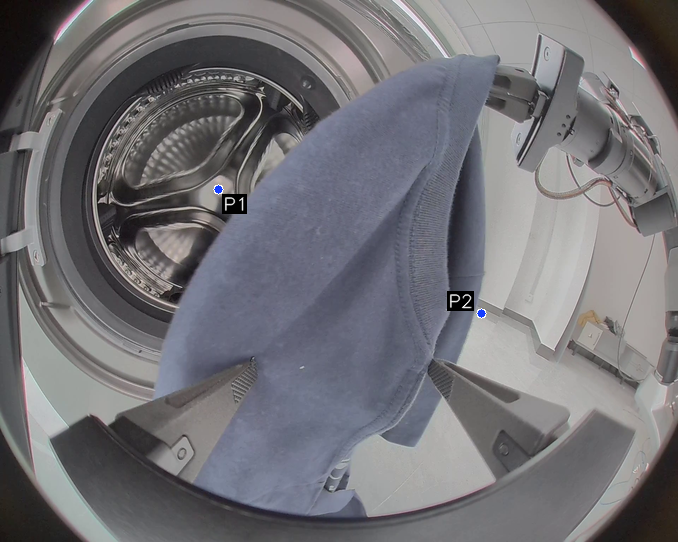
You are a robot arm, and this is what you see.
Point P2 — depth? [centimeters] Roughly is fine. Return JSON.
{"result_cm": 161}
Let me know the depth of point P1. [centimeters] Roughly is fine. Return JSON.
{"result_cm": 32}
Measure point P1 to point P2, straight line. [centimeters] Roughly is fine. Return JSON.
{"result_cm": 229}
